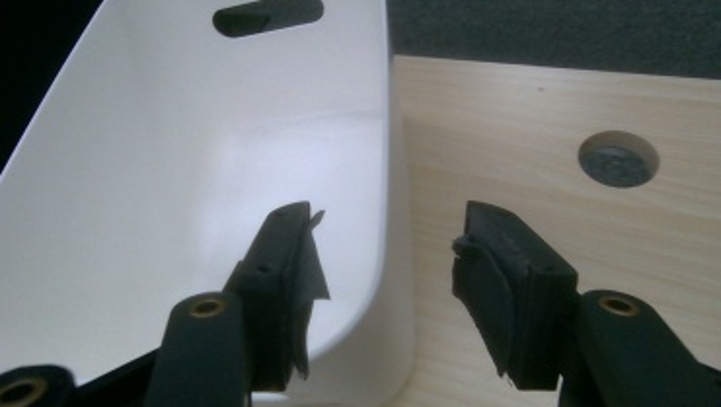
Q: which one is more distant the spot at (110,111) or the spot at (575,402)
Reply in plain English.
A: The spot at (110,111) is further away.
Q: which one is more distant the spot at (626,402) or the spot at (330,78)
Reply in plain English.
A: The spot at (330,78) is further away.
Q: which one is more distant the spot at (193,271) or the spot at (468,285)
Reply in plain English.
A: The spot at (193,271) is further away.
Q: Checking: how far is the spot at (575,355) from my camera right now? Reply in plain English.
A: About 6.9 cm from the camera.
Q: Roughly how far is the spot at (330,78) from the spot at (575,355) in the actual scene? Reply in plain English.
A: About 29.4 cm apart.
